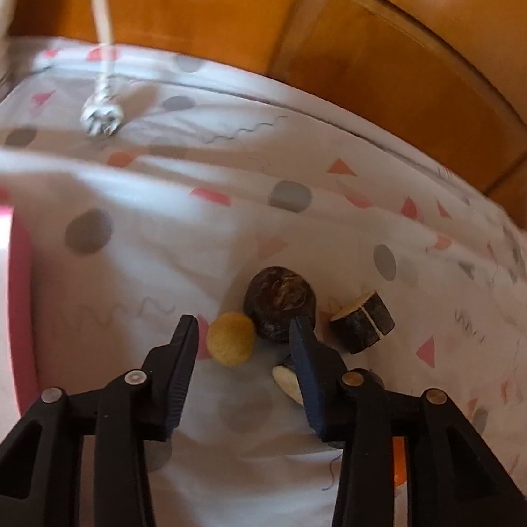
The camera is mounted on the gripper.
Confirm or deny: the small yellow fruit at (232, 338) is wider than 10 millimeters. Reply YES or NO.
YES

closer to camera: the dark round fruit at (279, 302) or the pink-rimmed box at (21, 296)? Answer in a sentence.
The closer one is the pink-rimmed box.

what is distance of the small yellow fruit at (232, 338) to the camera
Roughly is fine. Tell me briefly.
131 millimeters from the camera.

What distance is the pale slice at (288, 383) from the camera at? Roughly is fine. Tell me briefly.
Roughly 140 millimeters.

